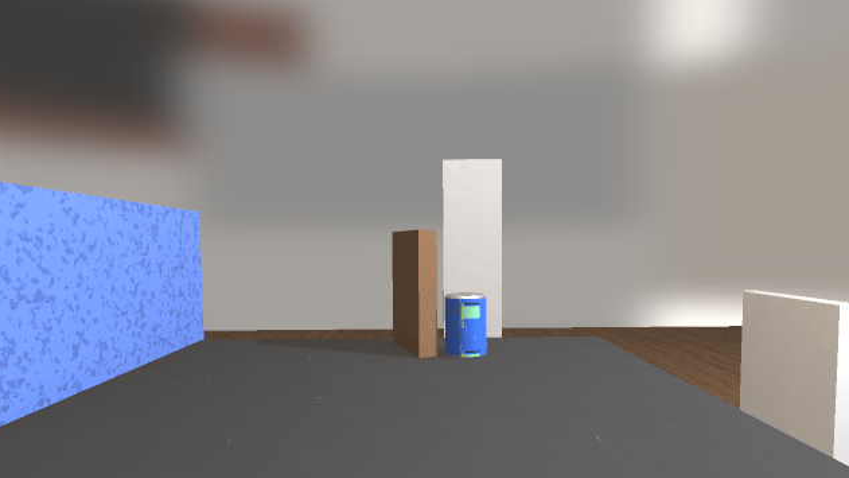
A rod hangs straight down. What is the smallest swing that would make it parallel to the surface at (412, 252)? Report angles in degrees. 0 degrees
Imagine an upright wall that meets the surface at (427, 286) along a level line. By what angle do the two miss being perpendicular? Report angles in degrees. 90 degrees
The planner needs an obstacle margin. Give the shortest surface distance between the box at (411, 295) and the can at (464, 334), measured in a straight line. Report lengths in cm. 1.6 centimetres
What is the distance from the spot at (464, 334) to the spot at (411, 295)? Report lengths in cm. 12.4 centimetres
